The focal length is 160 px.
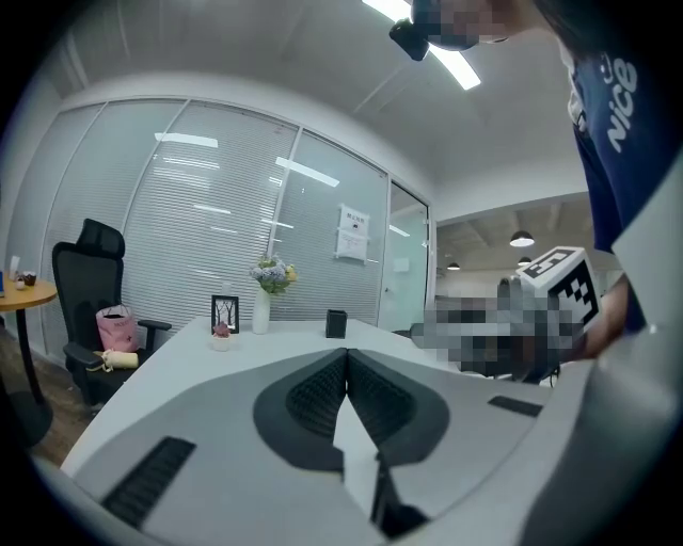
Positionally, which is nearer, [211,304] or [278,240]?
[211,304]

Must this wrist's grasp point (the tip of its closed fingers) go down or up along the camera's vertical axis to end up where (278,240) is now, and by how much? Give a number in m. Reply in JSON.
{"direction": "up", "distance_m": 0.291}

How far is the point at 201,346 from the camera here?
385mm

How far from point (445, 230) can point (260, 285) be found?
5.678 m

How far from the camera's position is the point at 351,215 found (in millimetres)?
1435

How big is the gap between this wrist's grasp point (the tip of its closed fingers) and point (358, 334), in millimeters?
740

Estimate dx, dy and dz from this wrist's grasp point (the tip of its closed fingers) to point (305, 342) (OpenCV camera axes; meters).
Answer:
(-0.163, 0.225, 0.497)

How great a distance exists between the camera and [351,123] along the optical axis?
1469mm

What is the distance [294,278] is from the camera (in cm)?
70.3

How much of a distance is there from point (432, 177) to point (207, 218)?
3084mm

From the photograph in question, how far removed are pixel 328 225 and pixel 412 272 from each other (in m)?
1.272

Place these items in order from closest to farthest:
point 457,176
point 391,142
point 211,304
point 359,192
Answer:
point 211,304 < point 359,192 < point 391,142 < point 457,176

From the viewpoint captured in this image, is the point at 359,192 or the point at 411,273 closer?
the point at 359,192

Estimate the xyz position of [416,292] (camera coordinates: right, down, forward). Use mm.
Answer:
(955, 256, 2026)

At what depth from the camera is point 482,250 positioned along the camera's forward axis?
456.2 centimetres

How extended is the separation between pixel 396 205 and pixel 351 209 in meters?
0.739

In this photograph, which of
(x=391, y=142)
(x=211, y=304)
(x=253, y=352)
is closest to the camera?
(x=253, y=352)

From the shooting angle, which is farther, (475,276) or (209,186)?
(475,276)

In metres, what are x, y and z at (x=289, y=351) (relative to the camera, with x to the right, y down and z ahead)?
(-0.187, 0.266, 0.504)

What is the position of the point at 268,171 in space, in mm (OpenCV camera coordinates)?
(-579, -781, 1042)

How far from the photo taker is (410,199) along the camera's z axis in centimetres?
201.8

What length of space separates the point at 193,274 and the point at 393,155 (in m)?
2.452

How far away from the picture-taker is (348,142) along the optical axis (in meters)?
1.441

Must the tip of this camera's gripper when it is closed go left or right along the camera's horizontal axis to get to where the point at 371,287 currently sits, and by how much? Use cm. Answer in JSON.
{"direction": "right", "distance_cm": 25.9}

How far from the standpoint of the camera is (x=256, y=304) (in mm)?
625

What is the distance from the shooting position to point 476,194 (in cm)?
176.8

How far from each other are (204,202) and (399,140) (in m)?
2.516
